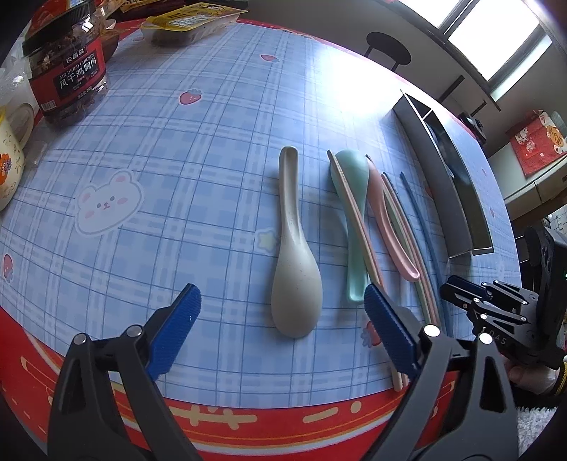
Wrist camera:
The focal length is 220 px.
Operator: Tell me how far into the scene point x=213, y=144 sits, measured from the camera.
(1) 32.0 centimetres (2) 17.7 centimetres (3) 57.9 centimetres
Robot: 2
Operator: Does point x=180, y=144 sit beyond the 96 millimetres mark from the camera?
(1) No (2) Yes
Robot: 2
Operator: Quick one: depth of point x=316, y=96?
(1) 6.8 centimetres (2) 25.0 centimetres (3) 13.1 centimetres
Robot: 2
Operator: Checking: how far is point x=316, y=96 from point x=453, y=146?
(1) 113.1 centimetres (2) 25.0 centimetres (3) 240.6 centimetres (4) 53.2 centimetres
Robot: 2
